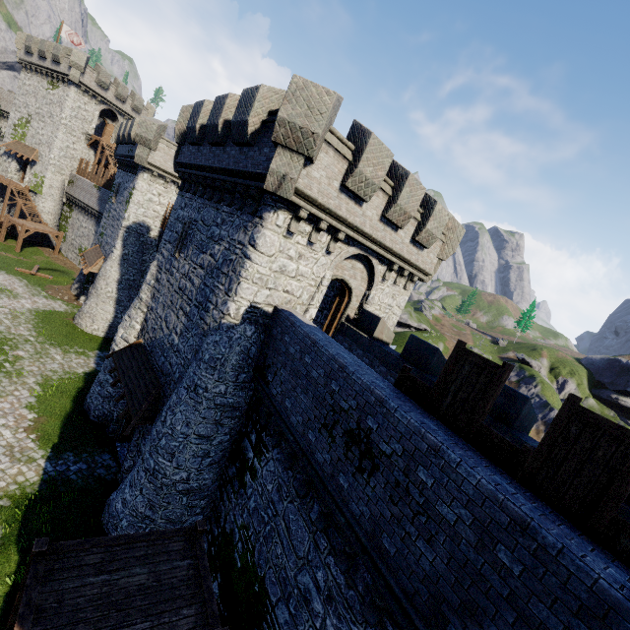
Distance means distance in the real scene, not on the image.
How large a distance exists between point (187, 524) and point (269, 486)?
14.5 ft

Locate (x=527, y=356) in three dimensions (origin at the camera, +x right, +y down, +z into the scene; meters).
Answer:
(40.39, 7.96, 59.97)

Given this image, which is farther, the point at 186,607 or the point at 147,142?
the point at 147,142

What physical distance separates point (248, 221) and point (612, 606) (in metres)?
11.5

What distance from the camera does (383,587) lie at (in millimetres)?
5703

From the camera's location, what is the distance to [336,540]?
732 cm

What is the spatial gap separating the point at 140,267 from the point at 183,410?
65.8 ft

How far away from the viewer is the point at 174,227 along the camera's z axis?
16250 millimetres

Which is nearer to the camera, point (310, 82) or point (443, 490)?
point (443, 490)

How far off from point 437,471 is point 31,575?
9.24m

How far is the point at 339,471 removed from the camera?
7133mm

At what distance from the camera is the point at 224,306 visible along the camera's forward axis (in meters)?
11.1

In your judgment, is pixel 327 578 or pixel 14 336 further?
pixel 14 336

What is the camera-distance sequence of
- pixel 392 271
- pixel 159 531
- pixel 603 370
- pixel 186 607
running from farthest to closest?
1. pixel 603 370
2. pixel 392 271
3. pixel 159 531
4. pixel 186 607

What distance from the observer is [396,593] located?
210 inches

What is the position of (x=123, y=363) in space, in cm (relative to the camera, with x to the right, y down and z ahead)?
(-932, 237, 1534)

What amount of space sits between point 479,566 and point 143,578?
26.8ft

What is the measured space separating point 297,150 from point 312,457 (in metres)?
8.57

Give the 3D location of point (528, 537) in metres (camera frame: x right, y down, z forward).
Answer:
(2.84, 2.98, 4.20)

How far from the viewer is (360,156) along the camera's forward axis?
10.3m

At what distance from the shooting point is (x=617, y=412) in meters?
59.0

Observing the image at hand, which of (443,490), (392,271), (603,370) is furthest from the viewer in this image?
(603,370)

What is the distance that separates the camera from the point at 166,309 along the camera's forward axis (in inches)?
584
